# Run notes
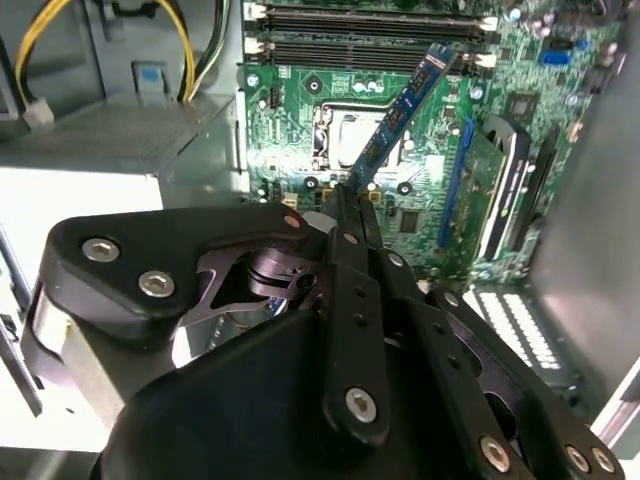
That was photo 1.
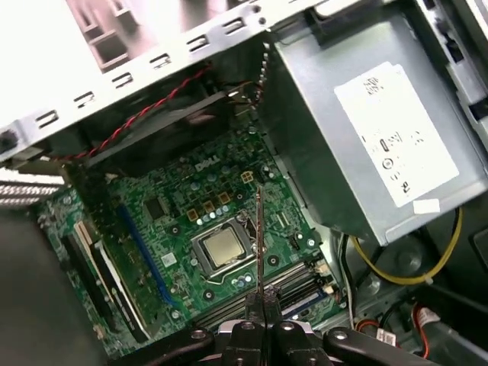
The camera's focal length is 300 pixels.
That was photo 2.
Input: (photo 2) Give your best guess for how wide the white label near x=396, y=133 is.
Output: 43 millimetres
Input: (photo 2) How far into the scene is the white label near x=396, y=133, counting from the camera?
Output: 176 millimetres
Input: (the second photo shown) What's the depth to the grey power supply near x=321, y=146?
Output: 187 millimetres
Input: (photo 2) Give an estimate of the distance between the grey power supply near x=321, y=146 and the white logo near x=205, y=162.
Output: 155 millimetres
